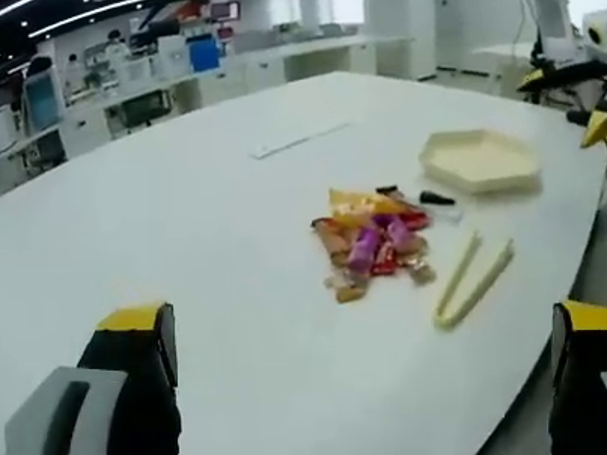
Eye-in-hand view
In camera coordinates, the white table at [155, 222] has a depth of 19.4 inches.
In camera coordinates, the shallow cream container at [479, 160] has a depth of 19.3 inches.
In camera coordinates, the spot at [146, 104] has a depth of 113.0 inches.
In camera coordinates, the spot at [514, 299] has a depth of 10.4 inches.
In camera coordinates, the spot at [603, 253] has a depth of 10.6 inches.
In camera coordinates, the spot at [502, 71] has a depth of 74.4 inches.
